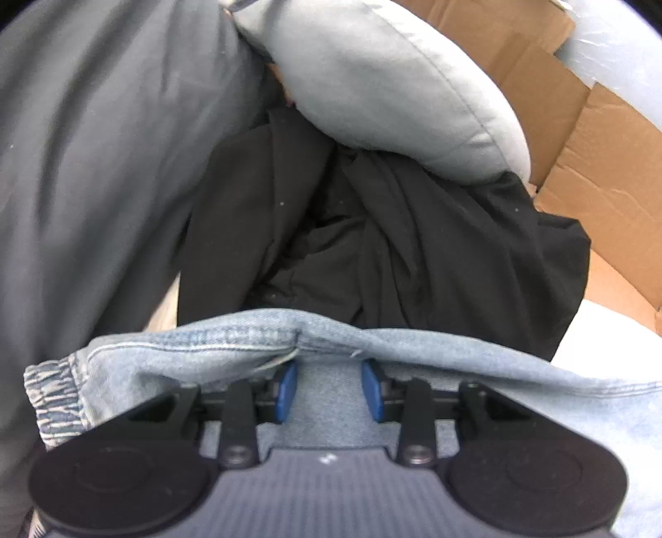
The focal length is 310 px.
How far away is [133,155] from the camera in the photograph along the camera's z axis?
0.120m

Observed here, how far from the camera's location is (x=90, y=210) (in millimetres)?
123

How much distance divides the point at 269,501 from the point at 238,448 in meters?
0.018

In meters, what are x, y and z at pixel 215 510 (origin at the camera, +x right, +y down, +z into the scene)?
(-0.020, 0.040, 0.041)

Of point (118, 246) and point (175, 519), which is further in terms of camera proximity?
point (118, 246)

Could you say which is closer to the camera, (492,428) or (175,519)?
(175,519)

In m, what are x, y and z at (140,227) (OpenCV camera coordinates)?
(-0.105, -0.033, 0.144)

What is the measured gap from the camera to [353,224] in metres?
0.178

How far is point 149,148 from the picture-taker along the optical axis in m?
0.126

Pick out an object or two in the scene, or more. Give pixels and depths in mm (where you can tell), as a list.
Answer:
- pale grey padded cushion (393, 83)
- light-blue denim garment (476, 373)
- large dark grey cloth (91, 166): 108 mm
- crumpled black garment (414, 248)

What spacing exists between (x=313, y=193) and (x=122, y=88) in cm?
12.5

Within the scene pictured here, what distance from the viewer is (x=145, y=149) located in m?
0.124

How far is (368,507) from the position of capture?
0.044 metres

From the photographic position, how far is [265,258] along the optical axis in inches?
6.23

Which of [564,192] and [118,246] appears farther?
[564,192]

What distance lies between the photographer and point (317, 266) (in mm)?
166

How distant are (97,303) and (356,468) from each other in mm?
169

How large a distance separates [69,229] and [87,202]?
0.018 m
